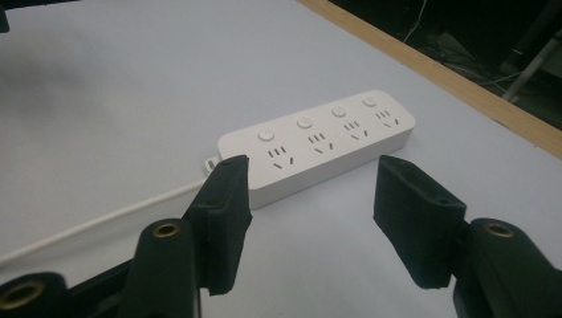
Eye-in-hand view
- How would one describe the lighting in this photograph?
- The lighting is rather dim, with darker areas towards the corners.
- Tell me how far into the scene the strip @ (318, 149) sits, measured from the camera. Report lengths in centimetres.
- 26.3 centimeters.
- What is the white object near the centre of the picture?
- A power strip
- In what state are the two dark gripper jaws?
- Open, holding nothing
